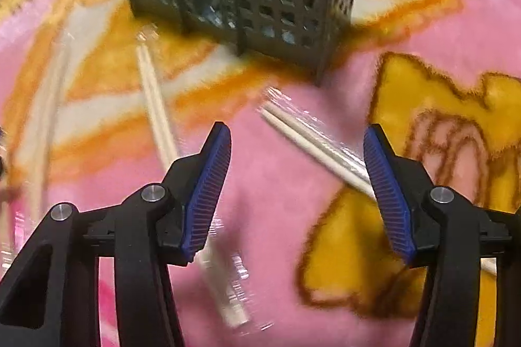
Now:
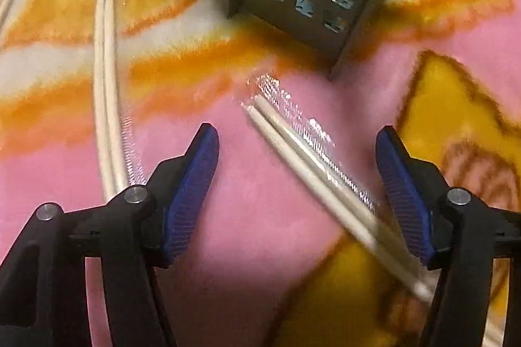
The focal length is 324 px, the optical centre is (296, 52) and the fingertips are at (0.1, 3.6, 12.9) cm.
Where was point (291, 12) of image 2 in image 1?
[280, 43]
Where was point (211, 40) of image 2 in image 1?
[229, 73]
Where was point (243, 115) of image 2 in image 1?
[259, 116]
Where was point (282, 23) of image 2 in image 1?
[277, 53]
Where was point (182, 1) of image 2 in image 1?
[203, 51]
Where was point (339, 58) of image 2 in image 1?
[319, 67]
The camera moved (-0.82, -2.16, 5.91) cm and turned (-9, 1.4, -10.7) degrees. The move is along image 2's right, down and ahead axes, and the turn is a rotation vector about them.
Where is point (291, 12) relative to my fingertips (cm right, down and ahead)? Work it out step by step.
Match in image 1: (280, 43)
Lens distortion: small
With the camera's turn undone = (280, 43) rotated by (9, -1.4, 10.7) degrees = (279, -12)
Shift in y = -12 - 12 = -24 px
Pixels from centre = -12 - 52 = -64 px
Depth = (focal length · move down - pixels from centre · move ahead) / shift = (324 · (-2.16) - (-64) · 5.91) / (-24) = (-699.84 - (-378.24)) / (-24) = -321.6 / (-24) = 13.4 cm
Right of the camera = (x - centre x) · depth / focal length = (291 - 296) · 13.4 / 324 = -0.2 cm
Down from the camera = (y - centre y) · depth / focal length = (12 - 52) · 13.4 / 324 = -1.7 cm
Offset = (right, down, depth) - fingertips = (-0.2, -1.7, 13.4) - (0.1, 3.6, 12.9) = (-0.3, -5.3, 0.5) cm
If I closed now, would that point be between the fingertips? no
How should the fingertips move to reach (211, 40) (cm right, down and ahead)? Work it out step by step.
Match in image 1: (229, 73)
Lens distortion: small
With the camera's turn undone = (229, 73) rotated by (9, -1.4, 10.7) degrees = (222, 9)
Shift in y = 9 - 40 = -31 px
Pixels from centre = 9 - 52 = -43 px
Depth = (focal length · move down - pixels from centre · move ahead) / shift = (324 · (-2.16) - (-43) · 5.91) / (-31) = (-699.84 - (-254.13)) / (-31) = -445.71 / (-31) = 14.4 cm
Right of the camera = (x - centre x) · depth / focal length = (211 - 296) · 14.4 / 324 = -3.8 cm
Down from the camera = (y - centre y) · depth / focal length = (40 - 52) · 14.4 / 324 = -0.5 cm
Offset = (right, down, depth) - fingertips = (-3.8, -0.5, 14.4) - (0.1, 3.6, 12.9) = (-3.9, -4.1, 1.5) cm
If I closed now, would that point be between the fingertips? no
